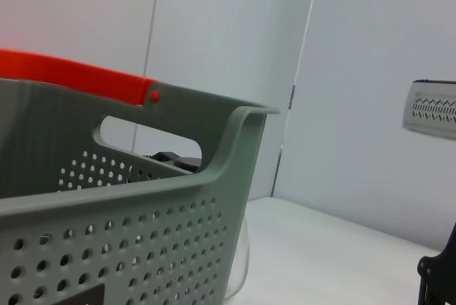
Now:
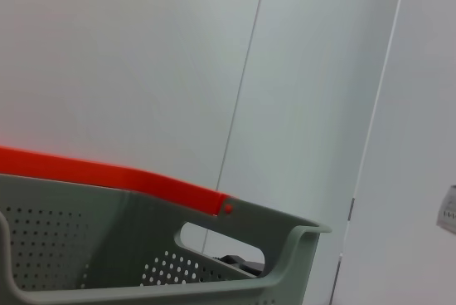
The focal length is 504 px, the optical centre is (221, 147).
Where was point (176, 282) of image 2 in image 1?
[99, 185]
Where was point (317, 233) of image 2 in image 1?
[263, 114]
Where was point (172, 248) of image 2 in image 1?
[92, 148]
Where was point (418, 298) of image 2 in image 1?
[359, 183]
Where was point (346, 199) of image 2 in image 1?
[287, 87]
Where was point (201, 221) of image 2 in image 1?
[125, 114]
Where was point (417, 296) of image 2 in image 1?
[358, 180]
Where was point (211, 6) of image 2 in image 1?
out of view
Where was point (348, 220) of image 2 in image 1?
[289, 109]
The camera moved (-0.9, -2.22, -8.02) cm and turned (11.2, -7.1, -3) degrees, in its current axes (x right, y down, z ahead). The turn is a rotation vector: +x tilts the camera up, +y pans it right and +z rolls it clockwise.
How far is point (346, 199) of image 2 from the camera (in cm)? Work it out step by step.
Same point in image 1: (287, 87)
Lens distortion: small
Corrected for the turn = (287, 87) rotated by (-11.2, 7.1, 3) degrees = (352, 191)
Shift in y = 191 - 199 = -8 px, too small to triangulate
Depth: about 95.6 cm
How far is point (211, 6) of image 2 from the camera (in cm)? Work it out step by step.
Same point in image 1: out of view, so can't triangulate
Depth: about 61.5 cm
